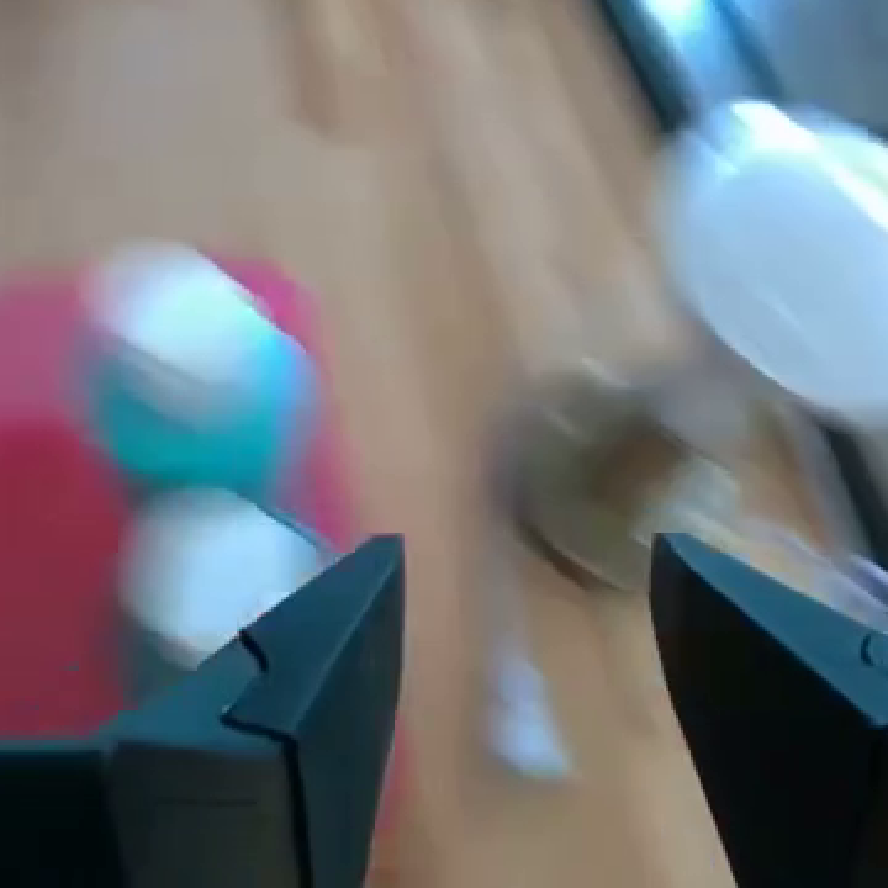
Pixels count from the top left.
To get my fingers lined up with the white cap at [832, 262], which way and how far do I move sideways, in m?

0.081 meters right

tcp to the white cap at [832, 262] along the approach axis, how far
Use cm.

10.9 centimeters

